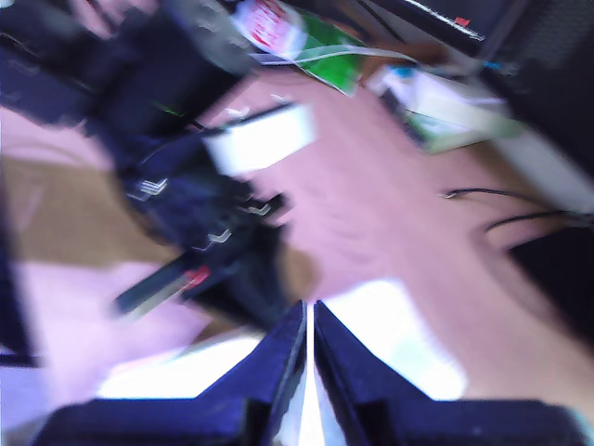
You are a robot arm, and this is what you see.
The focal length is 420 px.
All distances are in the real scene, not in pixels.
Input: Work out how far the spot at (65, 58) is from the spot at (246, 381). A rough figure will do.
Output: 210 mm
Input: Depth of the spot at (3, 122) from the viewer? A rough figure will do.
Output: 401 mm
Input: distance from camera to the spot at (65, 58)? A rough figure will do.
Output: 217 mm
